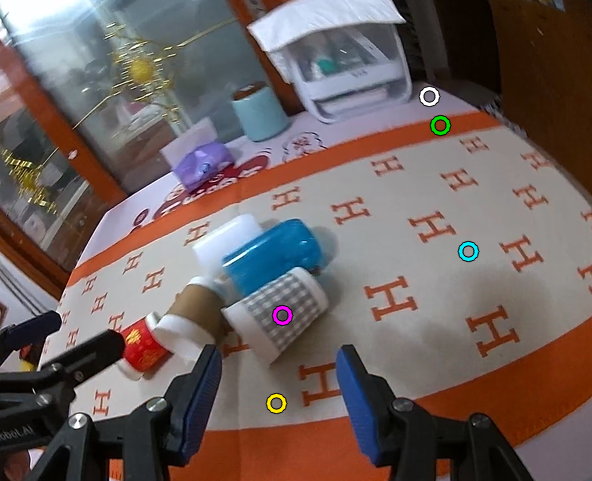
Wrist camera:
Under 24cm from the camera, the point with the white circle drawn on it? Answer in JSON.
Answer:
{"estimate": false}
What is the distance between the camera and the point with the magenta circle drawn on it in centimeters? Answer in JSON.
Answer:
{"estimate_cm": 24.1}
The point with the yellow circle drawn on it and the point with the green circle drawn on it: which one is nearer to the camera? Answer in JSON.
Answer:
{"estimate": "point with the yellow circle drawn on it"}
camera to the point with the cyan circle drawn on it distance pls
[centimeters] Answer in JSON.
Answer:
{"estimate_cm": 27.3}
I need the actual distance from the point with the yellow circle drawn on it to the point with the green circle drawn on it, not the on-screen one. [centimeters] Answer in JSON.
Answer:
{"estimate_cm": 54.0}
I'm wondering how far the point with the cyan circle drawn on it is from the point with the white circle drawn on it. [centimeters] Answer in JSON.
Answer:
{"estimate_cm": 49.3}
